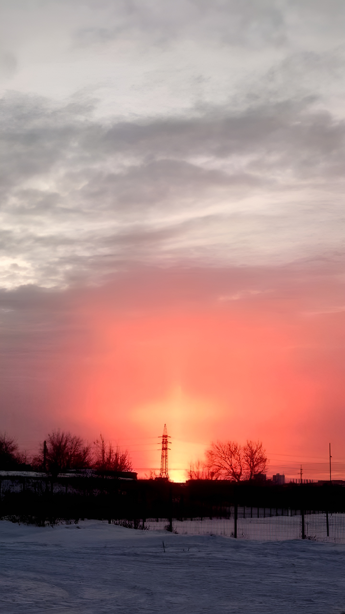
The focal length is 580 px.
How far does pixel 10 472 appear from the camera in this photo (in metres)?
50.1

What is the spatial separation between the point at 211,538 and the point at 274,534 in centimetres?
674

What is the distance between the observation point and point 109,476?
188ft

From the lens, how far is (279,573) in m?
13.8

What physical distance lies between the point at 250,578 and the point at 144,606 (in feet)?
12.6

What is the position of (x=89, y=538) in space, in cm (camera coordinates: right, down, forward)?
(-303, 843, 2103)

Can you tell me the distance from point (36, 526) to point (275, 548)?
11008 mm

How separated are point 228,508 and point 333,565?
118 ft

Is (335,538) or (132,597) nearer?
(132,597)

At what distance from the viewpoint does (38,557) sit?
1605cm

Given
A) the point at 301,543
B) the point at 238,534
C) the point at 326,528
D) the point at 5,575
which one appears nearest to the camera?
the point at 5,575

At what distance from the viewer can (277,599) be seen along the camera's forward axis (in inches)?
414

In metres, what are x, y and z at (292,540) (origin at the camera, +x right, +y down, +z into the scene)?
(4.35, 8.43, 20.89)

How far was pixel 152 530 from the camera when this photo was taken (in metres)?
24.8

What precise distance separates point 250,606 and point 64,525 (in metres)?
17.0

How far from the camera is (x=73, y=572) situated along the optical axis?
44.3ft

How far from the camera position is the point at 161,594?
11.1m

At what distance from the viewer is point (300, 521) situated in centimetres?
3681

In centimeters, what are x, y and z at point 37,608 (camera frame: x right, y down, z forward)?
(-224, 500, 959)

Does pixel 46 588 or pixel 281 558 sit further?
pixel 281 558

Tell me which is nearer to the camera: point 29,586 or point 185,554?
point 29,586

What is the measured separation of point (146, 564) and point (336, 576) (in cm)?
477

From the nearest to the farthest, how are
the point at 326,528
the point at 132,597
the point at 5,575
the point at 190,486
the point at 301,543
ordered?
the point at 132,597 → the point at 5,575 → the point at 301,543 → the point at 326,528 → the point at 190,486
